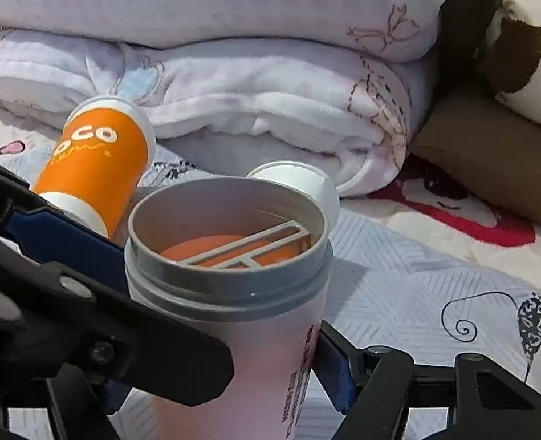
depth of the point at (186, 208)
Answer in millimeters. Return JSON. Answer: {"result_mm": 118}
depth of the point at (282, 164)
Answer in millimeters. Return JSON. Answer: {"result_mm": 268}
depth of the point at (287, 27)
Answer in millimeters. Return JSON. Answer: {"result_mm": 357}
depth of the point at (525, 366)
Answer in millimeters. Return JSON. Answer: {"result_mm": 220}
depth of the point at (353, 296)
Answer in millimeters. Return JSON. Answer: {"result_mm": 267}
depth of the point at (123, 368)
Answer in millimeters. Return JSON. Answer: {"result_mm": 78}
